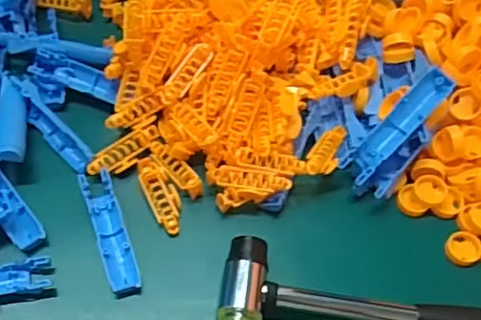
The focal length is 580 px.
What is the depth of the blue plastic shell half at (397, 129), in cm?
34.5
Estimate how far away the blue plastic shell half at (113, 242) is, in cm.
34.9
